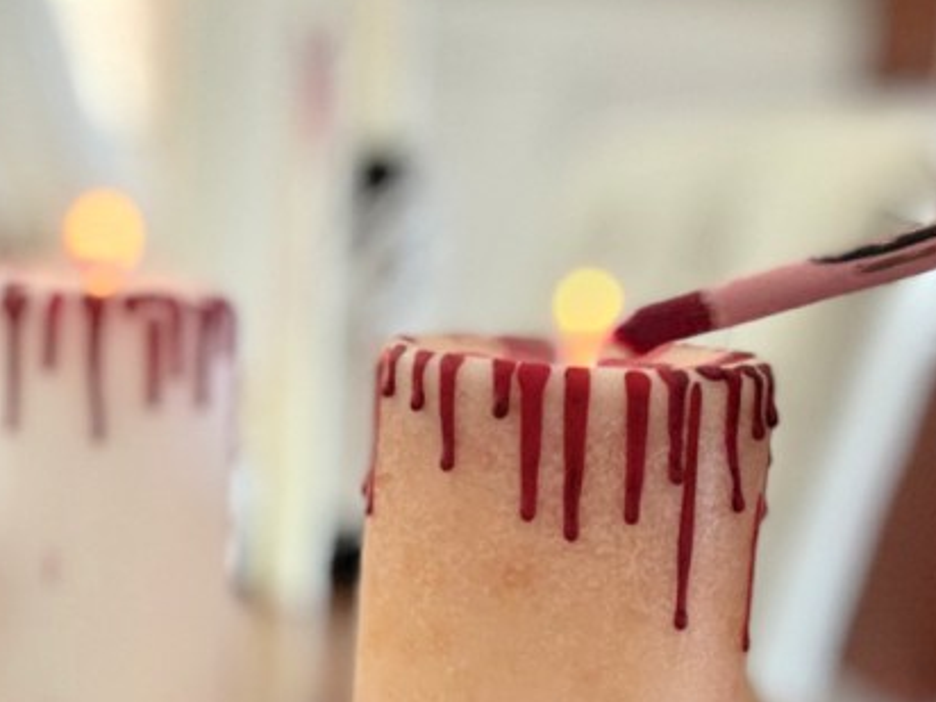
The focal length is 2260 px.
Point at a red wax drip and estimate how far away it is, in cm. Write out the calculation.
Location: (689, 485)
Opposite edges: (684, 625), (687, 380)
Apparent size = sqrt((687 - 684)**2 + (625 - 380)**2) = 245 px
True size ~ 4.5 cm
Depth = focal length * true size / apparent size = 2260 * 4.5 / 245 = 41.5 cm
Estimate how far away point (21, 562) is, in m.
0.543
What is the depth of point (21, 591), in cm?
54.4
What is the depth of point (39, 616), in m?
0.543
